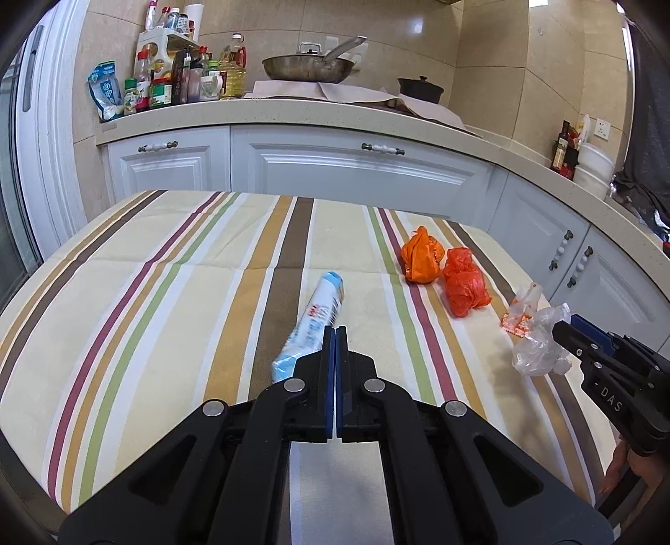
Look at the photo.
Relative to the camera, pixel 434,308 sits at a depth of 25.5 cm.
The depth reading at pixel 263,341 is 19.7 cm.
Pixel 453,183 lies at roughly 71.1 cm from the camera.
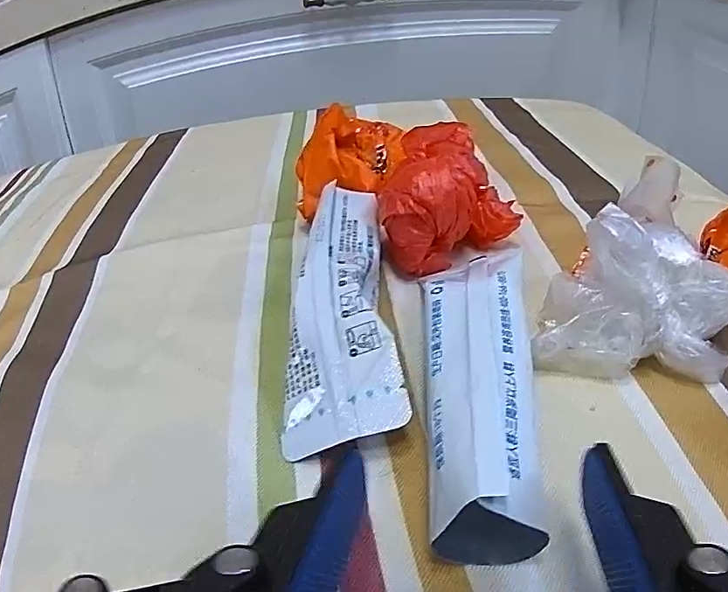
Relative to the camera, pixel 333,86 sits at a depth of 66.1 cm.
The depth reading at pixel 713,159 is 57.7 cm.
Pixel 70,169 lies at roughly 41.8 cm from the camera.
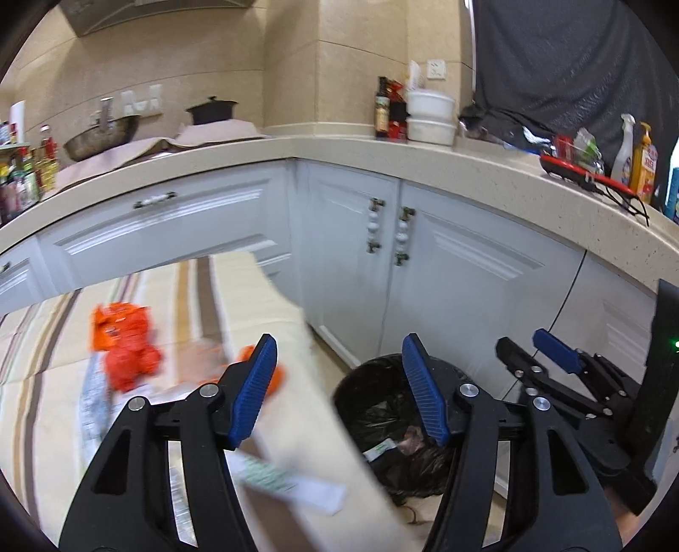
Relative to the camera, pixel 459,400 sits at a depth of 7.2 cm.
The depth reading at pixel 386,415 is 46.8 cm.
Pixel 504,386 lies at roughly 38.2 cm from the camera.
